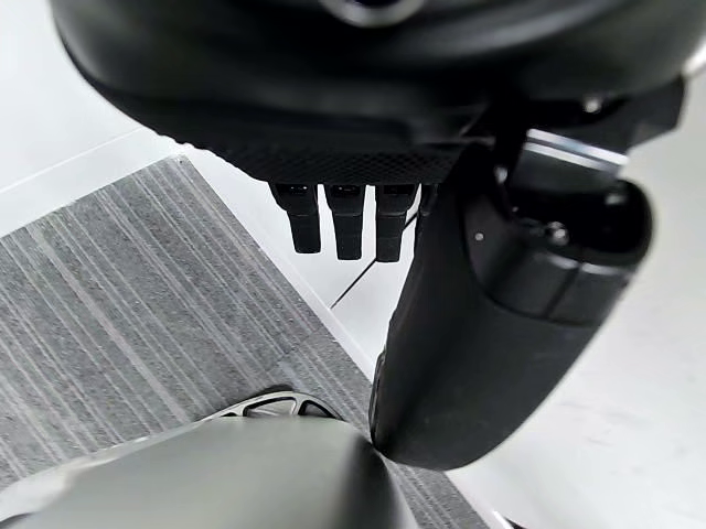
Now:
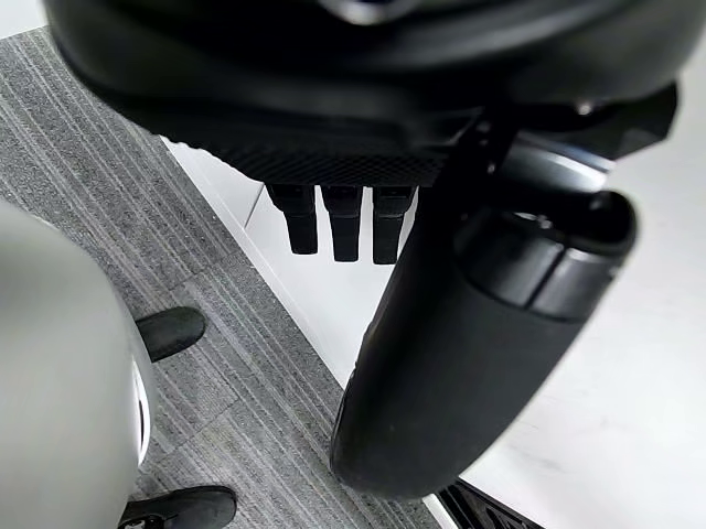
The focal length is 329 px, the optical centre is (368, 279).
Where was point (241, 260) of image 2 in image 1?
[324, 336]
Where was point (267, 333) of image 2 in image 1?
[353, 404]
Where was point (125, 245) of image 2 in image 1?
[229, 334]
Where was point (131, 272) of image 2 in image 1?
[235, 358]
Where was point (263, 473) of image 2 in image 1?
out of view
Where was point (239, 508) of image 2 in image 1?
out of view
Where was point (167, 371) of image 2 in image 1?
hidden
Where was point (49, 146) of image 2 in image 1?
[167, 257]
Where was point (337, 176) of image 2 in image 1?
on the gripper
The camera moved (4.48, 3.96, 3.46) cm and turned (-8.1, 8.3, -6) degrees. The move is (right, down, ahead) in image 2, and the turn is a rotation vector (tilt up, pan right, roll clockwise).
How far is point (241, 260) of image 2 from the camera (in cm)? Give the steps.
In image 1: (324, 336)
Lens distortion: small
Without the rotation = (324, 336) rotated by (8.1, -8.3, 6) degrees = (272, 282)
Shift in x = 272 - 241 = 31 px
Pixels from centre = 272 - 368 = -96 px
Depth = (focal length · move right - pixels from centre · move ahead) / shift = (329 · 4.48 - (-96) · 3.46) / 31 = (1473.92 - (-332.16)) / 31 = 1806.08 / 31 = 58.3 cm
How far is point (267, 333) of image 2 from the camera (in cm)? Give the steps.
In image 1: (353, 404)
Lens distortion: small
Without the rotation = (353, 404) rotated by (8.1, -8.3, 6) degrees = (296, 350)
Shift in x = 296 - 267 = 29 px
Pixels from centre = 296 - 368 = -72 px
Depth = (focal length · move right - pixels from centre · move ahead) / shift = (329 · 4.48 - (-72) · 3.46) / 29 = (1473.92 - (-249.12)) / 29 = 1723.04 / 29 = 59.4 cm
